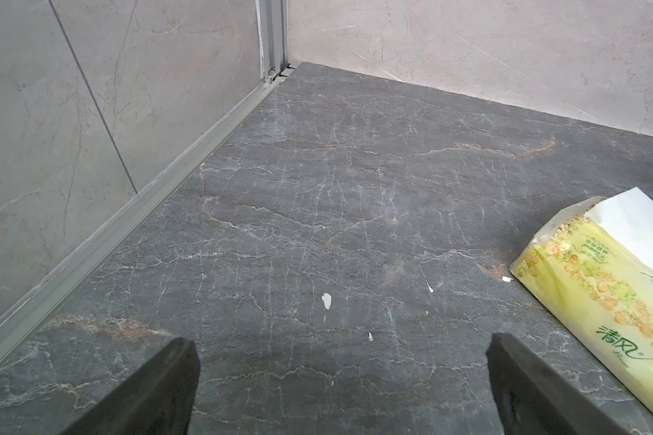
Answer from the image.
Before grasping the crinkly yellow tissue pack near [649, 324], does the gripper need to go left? No.
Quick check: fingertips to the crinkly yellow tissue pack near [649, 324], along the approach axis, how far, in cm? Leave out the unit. 5.0
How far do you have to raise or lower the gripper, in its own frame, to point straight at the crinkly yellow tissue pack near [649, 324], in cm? down 4.7
